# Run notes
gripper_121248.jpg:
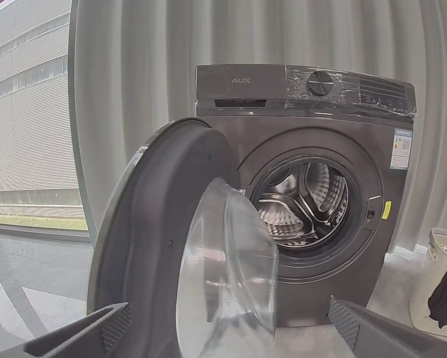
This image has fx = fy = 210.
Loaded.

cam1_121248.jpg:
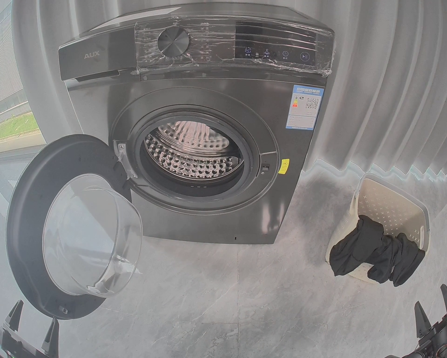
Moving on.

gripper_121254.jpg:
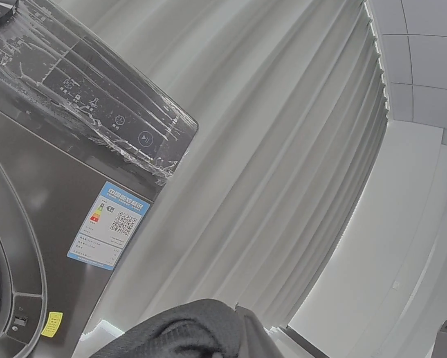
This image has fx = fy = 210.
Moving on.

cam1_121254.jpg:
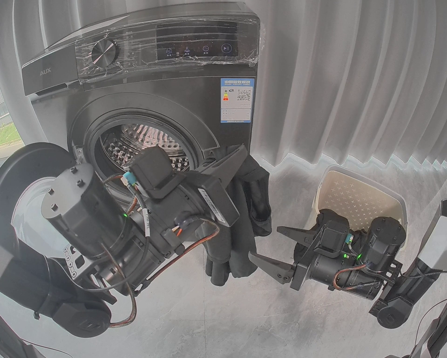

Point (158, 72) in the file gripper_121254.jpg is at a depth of 65.1 centimetres.
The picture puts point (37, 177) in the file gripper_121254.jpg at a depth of 18.5 centimetres.
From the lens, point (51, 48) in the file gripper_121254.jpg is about 16.3 centimetres away.
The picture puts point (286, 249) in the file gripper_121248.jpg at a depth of 62.9 centimetres.
